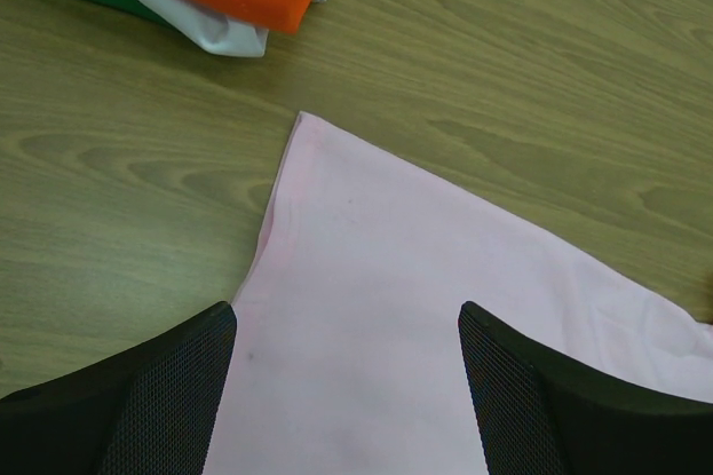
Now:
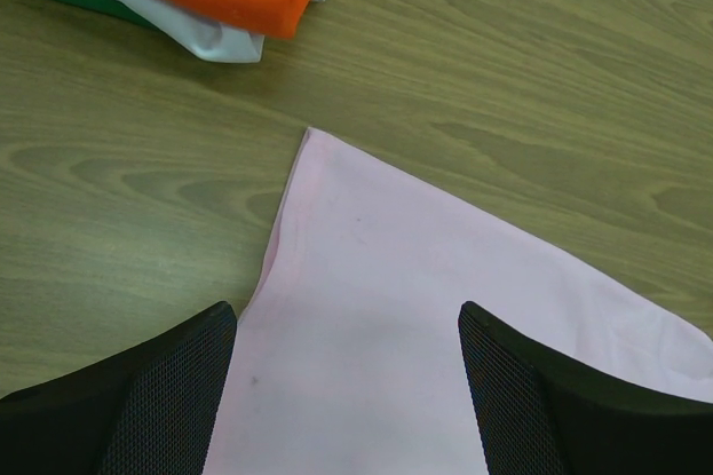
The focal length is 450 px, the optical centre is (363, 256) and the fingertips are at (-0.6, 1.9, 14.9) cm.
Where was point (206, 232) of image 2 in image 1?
[209, 220]
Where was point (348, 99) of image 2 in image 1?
[347, 95]
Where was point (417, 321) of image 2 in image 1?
[413, 302]
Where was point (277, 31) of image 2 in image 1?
[282, 25]
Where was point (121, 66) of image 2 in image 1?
[129, 59]
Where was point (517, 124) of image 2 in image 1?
[509, 123]
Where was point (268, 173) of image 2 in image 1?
[270, 164]
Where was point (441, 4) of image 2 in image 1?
[436, 7]
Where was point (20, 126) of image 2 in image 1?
[29, 114]
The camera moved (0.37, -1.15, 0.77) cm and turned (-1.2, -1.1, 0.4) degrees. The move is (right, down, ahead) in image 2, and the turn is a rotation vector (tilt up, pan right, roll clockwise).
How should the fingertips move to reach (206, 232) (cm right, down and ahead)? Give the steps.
Match in image 1: (209, 220)
Lens distortion: small
Corrected for the turn = (209, 220) rotated by (1.2, 1.1, -0.4) degrees = (218, 212)
Parallax in y = 212 - 232 = -20 px
Pixels from centre = 212 - 256 = -44 px
Depth = (focal length * move down - pixels from centre * move ahead) / parallax = (450 * (-1.15) - (-44) * 0.77) / (-20) = (-517.5 - (-33.88)) / (-20) = -483.62 / (-20) = 24.2 cm
Right of the camera = (x - centre x) * depth / focal length = (206 - 363) * 24.2 / 450 = -8.4 cm
Down from the camera = (y - centre y) * depth / focal length = (232 - 256) * 24.2 / 450 = -1.3 cm
Offset = (right, down, depth) - fingertips = (-8.4, -1.3, 24.2) - (-0.6, 1.9, 14.9) = (-7.8, -3.2, 9.3) cm
Between the fingers? no
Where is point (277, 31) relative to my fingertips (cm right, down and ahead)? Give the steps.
Match in image 1: (282, 25)
Lens distortion: small
Corrected for the turn = (282, 25) rotated by (1.2, 1.1, -0.4) degrees = (288, 14)
Parallax in y = 14 - 31 = -17 px
Pixels from centre = 14 - 256 = -242 px
Depth = (focal length * move down - pixels from centre * move ahead) / parallax = (450 * (-1.15) - (-242) * 0.77) / (-17) = (-517.5 - (-186.34)) / (-17) = -331.16 / (-17) = 19.5 cm
Right of the camera = (x - centre x) * depth / focal length = (277 - 363) * 19.5 / 450 = -3.7 cm
Down from the camera = (y - centre y) * depth / focal length = (31 - 256) * 19.5 / 450 = -9.8 cm
Offset = (right, down, depth) - fingertips = (-3.7, -9.8, 19.5) - (-0.6, 1.9, 14.9) = (-3.1, -11.7, 4.6) cm
Between the fingers? no
